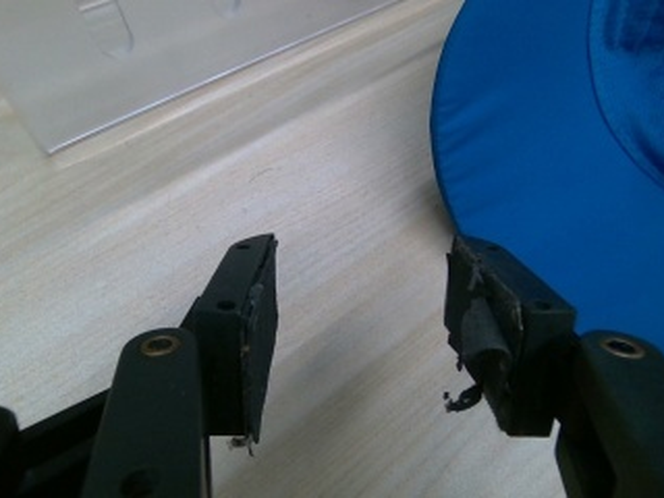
<question>How far from the camera would you say the spot at pixel column 550, row 54 is, in cm? Reply in plain English.</question>
<answer>15.9 centimetres or so.</answer>
<question>How far from the camera would you say the spot at pixel column 34, row 34 is, in cm? Reply in plain English.</question>
<answer>12.0 centimetres or so.</answer>
<question>How far from the camera would you say the spot at pixel column 455, row 372 is, in cm? Reply in plain English.</question>
<answer>13.5 centimetres or so.</answer>
<question>How far from the camera would you say the spot at pixel column 285, row 50 is, in cm? Reply in plain English.</question>
<answer>18.9 centimetres or so.</answer>
<question>How far from the camera would you say the spot at pixel column 171, row 44 is, in cm? Reply in plain English.</question>
<answer>15.0 centimetres or so.</answer>
